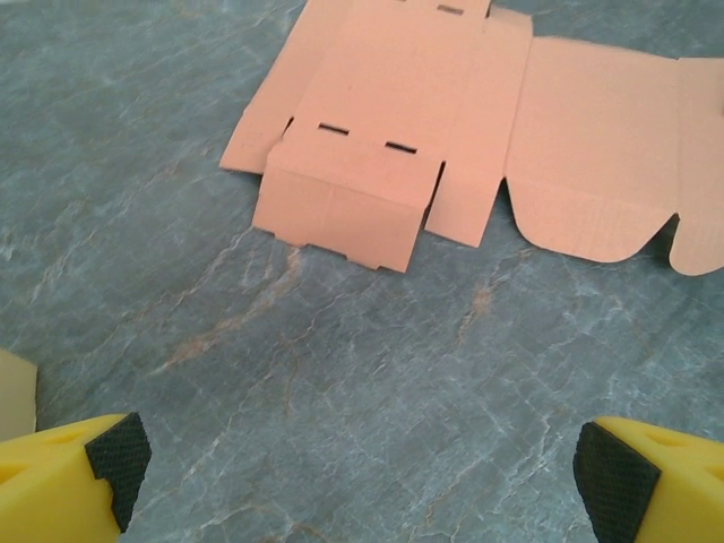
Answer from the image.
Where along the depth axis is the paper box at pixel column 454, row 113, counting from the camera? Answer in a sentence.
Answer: It's about 0.296 m away.
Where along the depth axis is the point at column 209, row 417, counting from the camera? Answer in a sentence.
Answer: It's about 0.224 m away.
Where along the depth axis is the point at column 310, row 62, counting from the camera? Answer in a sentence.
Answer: It's about 0.316 m away.
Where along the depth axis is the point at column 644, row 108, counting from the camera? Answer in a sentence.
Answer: It's about 0.299 m away.
